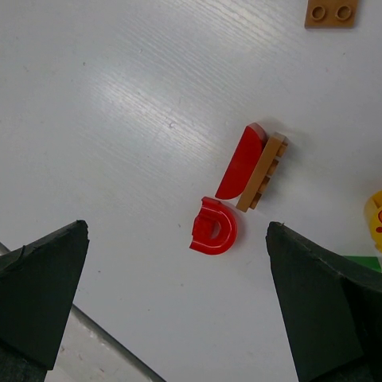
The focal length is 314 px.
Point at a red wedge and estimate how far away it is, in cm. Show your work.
Pixel: (243, 160)
Edge pixels: (226, 199), (259, 126)
Span in the image = √((259 - 226)² + (199 - 126)²) = 80 px
Physical span ≈ 6.3 cm
Distance from the camera = focal length · physical span / span in the image = 314 · 6.3 / 80 = 24.7 cm
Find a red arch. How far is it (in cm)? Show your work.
Pixel: (214, 227)
Edge pixels: (206, 253), (224, 205)
Span in the image = √((224 - 206)² + (253 - 205)²) = 51 px
Physical span ≈ 4.8 cm
Distance from the camera = focal length · physical span / span in the image = 314 · 4.8 / 51 = 29.6 cm
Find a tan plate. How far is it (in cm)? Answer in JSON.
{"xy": [263, 172], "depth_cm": 23.7}
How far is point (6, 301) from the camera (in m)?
0.085
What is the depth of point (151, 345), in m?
0.377
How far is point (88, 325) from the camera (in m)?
0.407
